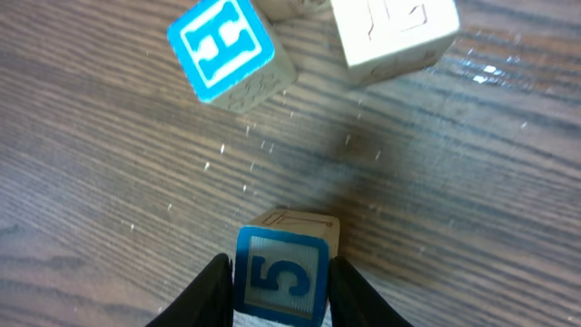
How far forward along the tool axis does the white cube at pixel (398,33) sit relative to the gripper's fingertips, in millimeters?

17 mm

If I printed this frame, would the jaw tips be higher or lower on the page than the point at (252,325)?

Higher

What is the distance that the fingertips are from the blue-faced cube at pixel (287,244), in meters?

0.015 m

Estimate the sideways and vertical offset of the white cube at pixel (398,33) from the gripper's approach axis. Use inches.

Right by 1.2 in; up by 2.8 in

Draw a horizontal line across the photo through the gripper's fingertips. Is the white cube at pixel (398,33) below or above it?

Above

